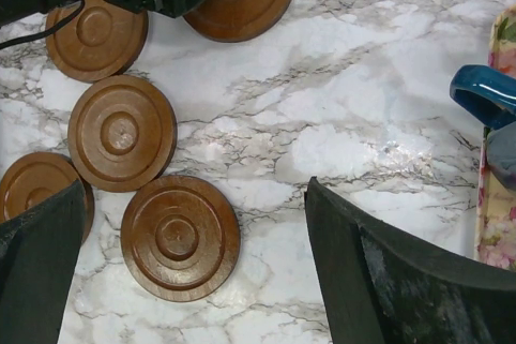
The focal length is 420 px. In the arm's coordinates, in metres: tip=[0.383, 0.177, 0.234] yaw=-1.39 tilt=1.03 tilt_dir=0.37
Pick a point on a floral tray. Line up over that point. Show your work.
Floral tray: pixel (514, 222)
Spot straight below the gripper: (280, 193)
Offset right in the image ~ 0.170 m
Offset up in the image ~ -0.023 m
Image right, in the arm's axes = (cos(yaw), sin(yaw)) = (cos(-1.39), sin(-1.39)) = (0.180, -0.984)
Image up, in the arm's axes = (-sin(yaw), cos(yaw)) = (0.984, 0.180)
Move = offset right * image right + offset up * image up = 0.170 * (0.180, -0.984) + (-0.023) * (0.984, 0.180) = (0.008, -0.171) m
New position = tip + move = (0.383, 0.177) + (0.008, -0.171) = (0.391, 0.006) m
Length of the move = sqrt(0.008**2 + (-0.171)**2) = 0.171 m
Already lined up (within 0.02 m)? 0.171 >= 0.02, so no
